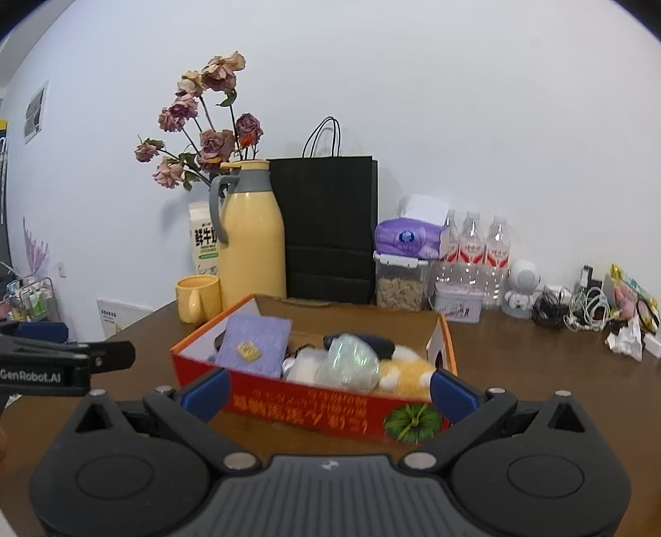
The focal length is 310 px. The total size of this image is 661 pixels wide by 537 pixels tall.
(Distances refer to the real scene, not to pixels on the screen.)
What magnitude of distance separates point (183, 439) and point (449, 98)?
30.98 inches

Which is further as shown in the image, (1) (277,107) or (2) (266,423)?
(1) (277,107)

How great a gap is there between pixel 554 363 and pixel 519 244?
33.3 cm

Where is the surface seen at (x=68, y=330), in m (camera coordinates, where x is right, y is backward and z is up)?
(-1.556, -1.314, -0.193)

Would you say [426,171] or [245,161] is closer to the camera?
[245,161]

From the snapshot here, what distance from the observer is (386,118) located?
63.5cm

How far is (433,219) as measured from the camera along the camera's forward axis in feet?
1.959

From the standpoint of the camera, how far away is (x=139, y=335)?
1.700 ft

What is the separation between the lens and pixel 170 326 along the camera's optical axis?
56.6 centimetres

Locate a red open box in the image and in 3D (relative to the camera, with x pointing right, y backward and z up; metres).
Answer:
(298, 407), at (-0.035, -0.305, -0.114)

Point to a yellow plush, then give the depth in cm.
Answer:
(409, 370), 33.3 cm

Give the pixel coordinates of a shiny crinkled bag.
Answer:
(349,364)

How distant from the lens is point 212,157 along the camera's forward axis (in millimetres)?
561

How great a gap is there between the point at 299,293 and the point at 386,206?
0.294 meters

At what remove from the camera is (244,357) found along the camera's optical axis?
0.387 meters

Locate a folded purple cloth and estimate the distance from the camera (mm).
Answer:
(254, 345), 402 mm

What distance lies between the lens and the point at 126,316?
1.085 meters

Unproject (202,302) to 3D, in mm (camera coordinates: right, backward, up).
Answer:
(-252, -561, -9)

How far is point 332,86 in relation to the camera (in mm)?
635

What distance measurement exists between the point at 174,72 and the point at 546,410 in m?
1.161

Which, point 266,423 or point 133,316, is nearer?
point 266,423
